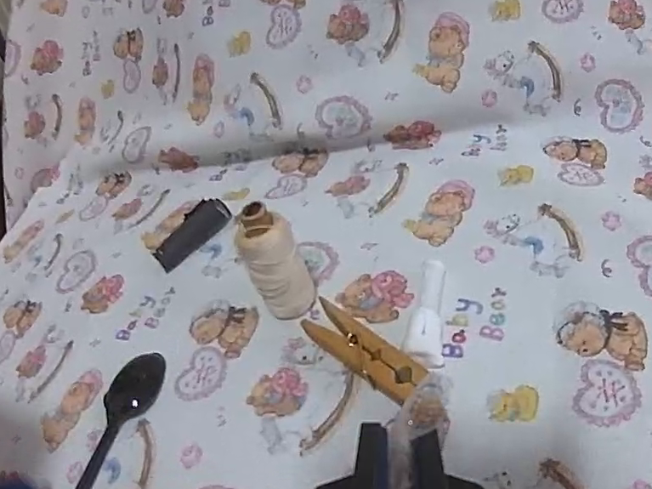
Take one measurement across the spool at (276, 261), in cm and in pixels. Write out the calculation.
True span ≈ 2.3 cm
Endpoints: (248, 274), (299, 252)
Apparent span = √((299 − 248)² + (274 − 252)²) = 56 px
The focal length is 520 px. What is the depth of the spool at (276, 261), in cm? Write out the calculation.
Distance from the camera = focal length × true span / apparent span = 520 × 2.3 / 56 = 21.4 cm
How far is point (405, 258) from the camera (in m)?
0.240
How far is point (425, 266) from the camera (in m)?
0.232
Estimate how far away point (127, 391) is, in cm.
21.2
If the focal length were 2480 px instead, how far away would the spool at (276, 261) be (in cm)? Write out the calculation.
Distance from the camera = focal length × true span / apparent span = 2480 × 2.3 / 56 = 101.9 cm
